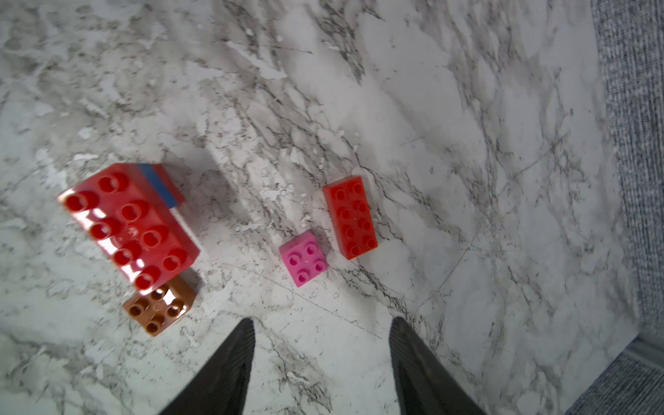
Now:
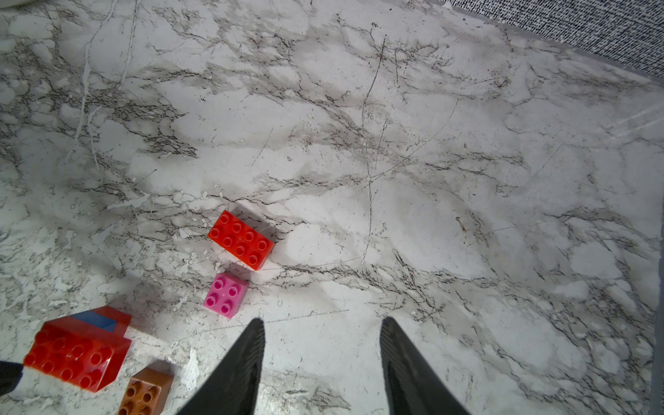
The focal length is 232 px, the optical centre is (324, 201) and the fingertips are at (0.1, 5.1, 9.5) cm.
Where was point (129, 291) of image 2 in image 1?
[198, 170]
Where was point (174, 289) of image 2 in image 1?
[249, 208]
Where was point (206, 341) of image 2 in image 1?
[250, 283]
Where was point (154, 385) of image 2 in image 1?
[179, 297]
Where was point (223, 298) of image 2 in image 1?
[304, 264]
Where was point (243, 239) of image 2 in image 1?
[359, 224]
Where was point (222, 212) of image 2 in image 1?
[350, 173]
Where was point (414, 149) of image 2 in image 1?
[511, 248]
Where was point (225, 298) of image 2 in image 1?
[305, 266]
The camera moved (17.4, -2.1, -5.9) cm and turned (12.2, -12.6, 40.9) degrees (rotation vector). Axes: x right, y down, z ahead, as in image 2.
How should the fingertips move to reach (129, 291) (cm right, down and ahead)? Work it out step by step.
Same point in image 1: (198, 170)
Lens distortion: small
Corrected for the turn = (198, 170) rotated by (-12.2, 12.6, -40.9) degrees = (278, 284)
Shift in x = 278 - 129 = 149 px
Pixels from centre = 278 - 324 = -46 px
Depth = (focal length * move right - pixels from centre * move ahead) / shift = (232 * 17.4 - (-46) * (-5.9)) / 149 = (4036.8 - 271.4) / 149 = 3765.4 / 149 = 25.3 cm
Right of the camera ~ -21.2 cm
Down from the camera ~ 9.2 cm
Offset = (right, down, depth) - fingertips = (-21.2, 9.2, 25.3) - (0.1, 5.1, 9.5) = (-21.3, 4.1, 15.8) cm
If I closed now, would that point be between the fingertips? no
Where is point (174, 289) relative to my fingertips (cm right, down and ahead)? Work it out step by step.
Same point in image 1: (249, 208)
Lens distortion: small
Corrected for the turn = (249, 208) rotated by (-12.2, 12.6, -40.9) degrees = (336, 284)
Shift in x = 336 - 174 = 162 px
Pixels from centre = 336 - 324 = 12 px
Depth = (focal length * move right - pixels from centre * move ahead) / shift = (232 * 17.4 - 12 * (-5.9)) / 162 = (4036.8 - (-70.8)) / 162 = 4107.6 / 162 = 25.4 cm
Right of the camera ~ -16.4 cm
Down from the camera ~ 9.0 cm
Offset = (right, down, depth) - fingertips = (-16.4, 9.0, 25.4) - (0.1, 5.1, 9.5) = (-16.5, 3.9, 15.9) cm
If I closed now, would that point be between the fingertips? no
